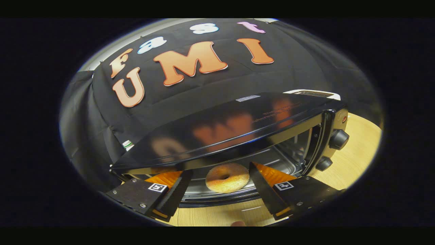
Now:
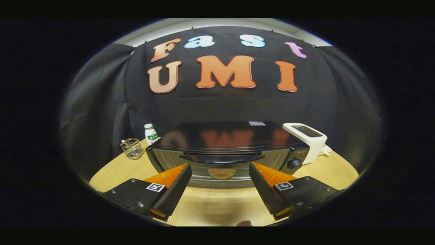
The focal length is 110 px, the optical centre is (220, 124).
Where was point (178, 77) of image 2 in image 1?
[143, 83]
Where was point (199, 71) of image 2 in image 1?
[161, 70]
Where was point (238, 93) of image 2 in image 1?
[213, 78]
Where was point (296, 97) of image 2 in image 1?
[277, 67]
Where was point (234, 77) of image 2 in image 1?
[200, 63]
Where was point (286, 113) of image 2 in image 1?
[276, 84]
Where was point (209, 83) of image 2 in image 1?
[176, 78]
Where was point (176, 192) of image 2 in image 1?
on the gripper
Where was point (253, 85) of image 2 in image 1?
[225, 65]
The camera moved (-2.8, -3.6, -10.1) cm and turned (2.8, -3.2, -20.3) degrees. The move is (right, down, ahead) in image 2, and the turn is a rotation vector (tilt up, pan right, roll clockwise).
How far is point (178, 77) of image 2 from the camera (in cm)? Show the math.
Same point in image 1: (143, 83)
Lens distortion: too large to triangulate
Depth by eye ≈ 67.1 cm
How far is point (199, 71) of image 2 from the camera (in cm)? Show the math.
Same point in image 1: (161, 70)
Lens distortion: too large to triangulate
Depth by eye ≈ 65.2 cm
